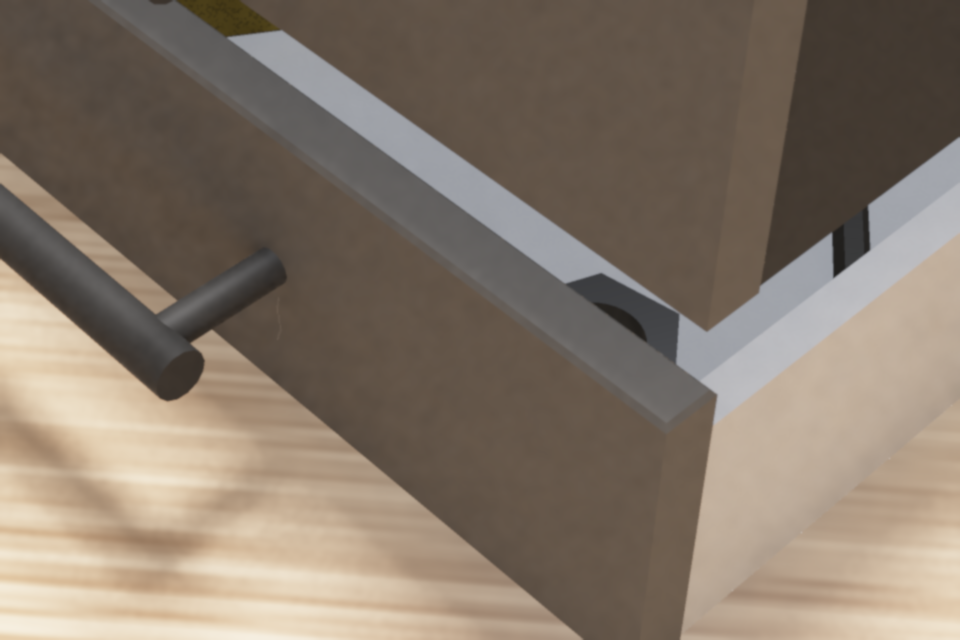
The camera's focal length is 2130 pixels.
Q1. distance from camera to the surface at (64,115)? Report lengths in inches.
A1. About 17.1 inches.

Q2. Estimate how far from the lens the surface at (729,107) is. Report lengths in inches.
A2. About 11.4 inches.

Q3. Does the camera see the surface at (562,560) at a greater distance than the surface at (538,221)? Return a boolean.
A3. False

